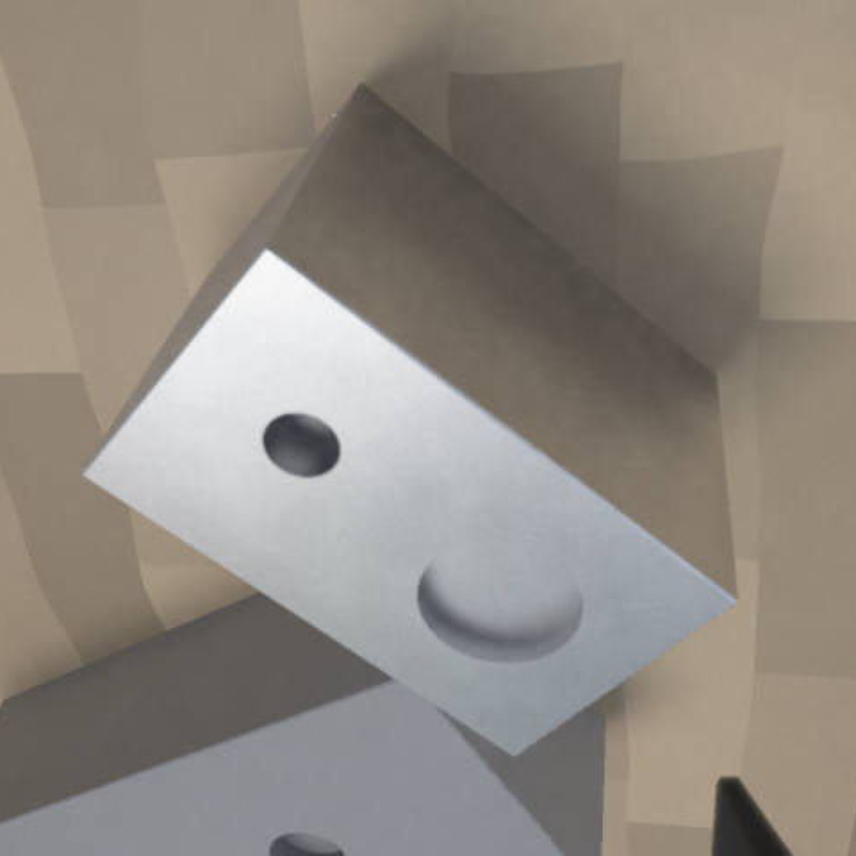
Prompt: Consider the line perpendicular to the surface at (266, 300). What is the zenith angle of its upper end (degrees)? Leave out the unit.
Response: 0

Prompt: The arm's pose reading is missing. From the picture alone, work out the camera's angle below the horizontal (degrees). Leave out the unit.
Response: 54

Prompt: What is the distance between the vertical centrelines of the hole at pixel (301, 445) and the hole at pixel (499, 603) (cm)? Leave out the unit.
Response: 4.9

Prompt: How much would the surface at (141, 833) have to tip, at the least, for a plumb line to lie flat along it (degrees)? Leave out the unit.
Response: 90

